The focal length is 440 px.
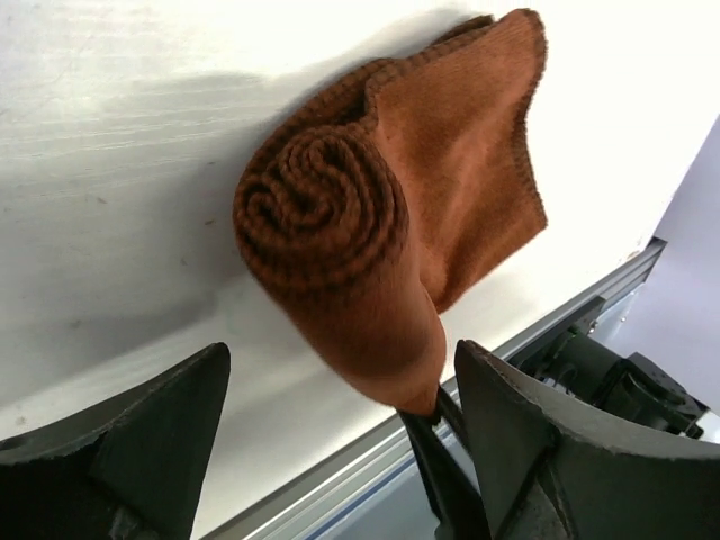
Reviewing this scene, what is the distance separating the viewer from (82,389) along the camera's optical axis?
5.59 inches

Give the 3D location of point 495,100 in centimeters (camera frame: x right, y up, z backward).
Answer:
(5.1, 6.9, -17.5)

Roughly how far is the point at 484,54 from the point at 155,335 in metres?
0.155

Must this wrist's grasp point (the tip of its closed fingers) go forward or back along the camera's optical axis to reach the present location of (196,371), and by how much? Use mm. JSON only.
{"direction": "back", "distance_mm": 31}

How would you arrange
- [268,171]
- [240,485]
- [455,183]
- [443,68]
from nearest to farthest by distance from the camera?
[268,171] < [443,68] < [455,183] < [240,485]

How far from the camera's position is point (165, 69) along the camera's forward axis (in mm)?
112

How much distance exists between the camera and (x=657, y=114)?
0.367 meters

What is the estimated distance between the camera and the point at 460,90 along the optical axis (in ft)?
0.535

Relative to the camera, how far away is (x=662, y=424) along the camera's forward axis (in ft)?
1.294

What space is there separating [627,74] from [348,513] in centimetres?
38.0

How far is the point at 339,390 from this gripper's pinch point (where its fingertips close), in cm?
11.1

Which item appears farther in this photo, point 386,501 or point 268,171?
point 386,501

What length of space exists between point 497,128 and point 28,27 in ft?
0.540

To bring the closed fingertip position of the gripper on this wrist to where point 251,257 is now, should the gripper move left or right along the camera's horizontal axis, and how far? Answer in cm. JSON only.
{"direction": "left", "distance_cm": 2.6}

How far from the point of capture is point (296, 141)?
0.435 feet

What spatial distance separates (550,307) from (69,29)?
440 millimetres

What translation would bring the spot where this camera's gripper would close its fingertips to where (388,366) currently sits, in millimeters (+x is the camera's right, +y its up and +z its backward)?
(16, -8, -8)

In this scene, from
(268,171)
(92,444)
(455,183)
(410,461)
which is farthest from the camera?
(410,461)

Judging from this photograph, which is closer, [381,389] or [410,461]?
[381,389]

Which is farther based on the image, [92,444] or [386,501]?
[386,501]

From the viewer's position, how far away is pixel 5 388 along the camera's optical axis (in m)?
0.125

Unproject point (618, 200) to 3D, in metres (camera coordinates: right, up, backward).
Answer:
(0.239, 0.069, -0.413)

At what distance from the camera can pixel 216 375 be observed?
0.438ft

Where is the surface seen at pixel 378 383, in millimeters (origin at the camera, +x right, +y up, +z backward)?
(4, -40, -162)

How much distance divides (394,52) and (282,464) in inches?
8.62

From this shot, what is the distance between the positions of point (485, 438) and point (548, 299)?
1.134 feet

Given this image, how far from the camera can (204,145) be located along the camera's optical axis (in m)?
0.128
